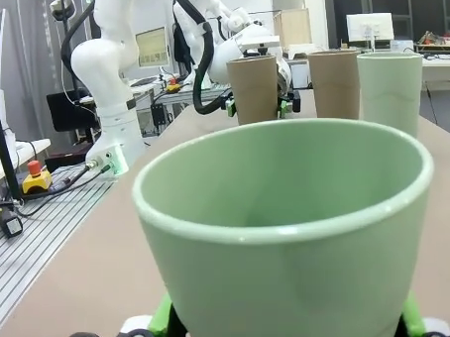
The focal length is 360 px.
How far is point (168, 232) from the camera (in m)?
0.067
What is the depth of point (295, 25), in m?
2.450
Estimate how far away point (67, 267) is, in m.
0.339
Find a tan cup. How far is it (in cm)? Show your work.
Pixel: (252, 73)
Edge pixels: (233, 93), (277, 86)
Apparent size = √((277 − 233)² + (93 − 86)²) = 45 px
Real size ≈ 7.6 cm
Depth = focal length × real size / apparent size = 360 × 7.6 / 45 = 60.8 cm
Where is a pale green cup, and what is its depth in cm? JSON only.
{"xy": [391, 77], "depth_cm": 40.2}
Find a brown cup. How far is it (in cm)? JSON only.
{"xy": [333, 67], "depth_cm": 52.4}
